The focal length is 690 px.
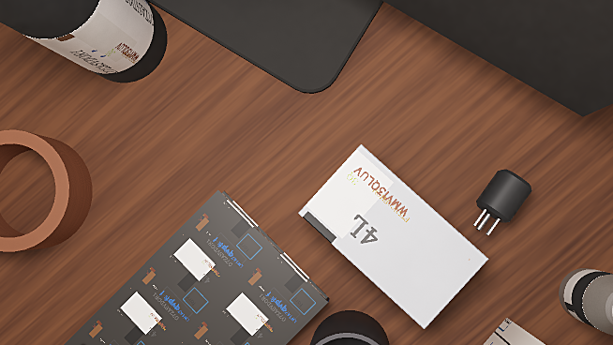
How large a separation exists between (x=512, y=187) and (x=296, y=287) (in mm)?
188

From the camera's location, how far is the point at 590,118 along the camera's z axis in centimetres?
57.2

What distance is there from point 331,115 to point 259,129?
0.207ft

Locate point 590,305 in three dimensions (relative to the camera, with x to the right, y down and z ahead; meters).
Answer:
(0.203, 0.095, 0.490)

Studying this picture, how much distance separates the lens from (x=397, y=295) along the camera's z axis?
1.669 feet

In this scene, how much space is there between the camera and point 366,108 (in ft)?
1.926

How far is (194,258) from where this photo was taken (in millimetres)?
565

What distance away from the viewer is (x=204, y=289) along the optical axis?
562 millimetres

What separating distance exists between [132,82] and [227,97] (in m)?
0.085

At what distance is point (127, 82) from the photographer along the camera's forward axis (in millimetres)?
602

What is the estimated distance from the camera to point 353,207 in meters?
0.515

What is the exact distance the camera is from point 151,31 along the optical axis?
1.835 feet

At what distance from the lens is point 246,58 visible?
58.9 centimetres

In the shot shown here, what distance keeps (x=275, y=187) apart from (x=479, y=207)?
0.563 ft

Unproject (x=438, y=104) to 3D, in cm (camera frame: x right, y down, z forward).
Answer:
(11.1, -5.7, 58.3)

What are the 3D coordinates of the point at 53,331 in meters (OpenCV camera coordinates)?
(-0.218, 0.137, 0.596)
